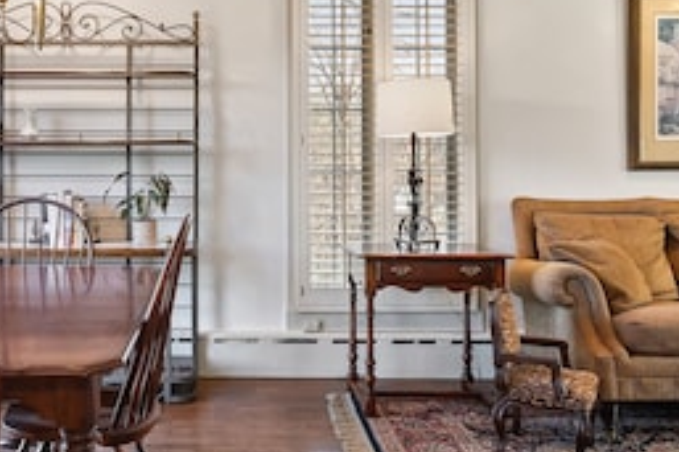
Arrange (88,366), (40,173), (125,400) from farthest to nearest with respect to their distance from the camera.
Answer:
(40,173) → (125,400) → (88,366)

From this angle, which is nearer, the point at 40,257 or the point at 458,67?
the point at 40,257

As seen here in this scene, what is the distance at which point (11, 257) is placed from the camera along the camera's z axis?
379 cm

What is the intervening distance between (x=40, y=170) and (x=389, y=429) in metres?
2.12

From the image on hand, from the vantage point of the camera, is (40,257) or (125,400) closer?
(125,400)

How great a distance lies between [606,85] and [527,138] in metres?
0.51

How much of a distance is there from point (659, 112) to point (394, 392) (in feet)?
6.65

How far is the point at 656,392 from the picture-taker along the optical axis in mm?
3894

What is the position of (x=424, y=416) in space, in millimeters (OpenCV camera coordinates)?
(346, 822, 4124)

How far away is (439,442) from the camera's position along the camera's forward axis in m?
3.79

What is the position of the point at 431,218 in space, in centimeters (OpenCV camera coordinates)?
(46, -6, 469)

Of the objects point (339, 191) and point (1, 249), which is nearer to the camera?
point (1, 249)

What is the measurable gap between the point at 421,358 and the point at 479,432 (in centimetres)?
82

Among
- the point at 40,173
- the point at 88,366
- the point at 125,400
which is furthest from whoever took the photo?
the point at 40,173

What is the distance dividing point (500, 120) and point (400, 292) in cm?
105

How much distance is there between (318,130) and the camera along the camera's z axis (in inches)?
179

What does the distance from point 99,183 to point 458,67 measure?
1980 mm

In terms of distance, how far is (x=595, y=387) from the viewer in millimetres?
3592

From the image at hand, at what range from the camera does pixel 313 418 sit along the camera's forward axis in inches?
158

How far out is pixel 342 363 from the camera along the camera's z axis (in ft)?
15.3

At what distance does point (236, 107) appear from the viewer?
14.8 ft

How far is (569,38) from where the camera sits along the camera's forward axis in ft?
15.7

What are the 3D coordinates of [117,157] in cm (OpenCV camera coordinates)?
(-116, -35, 442)
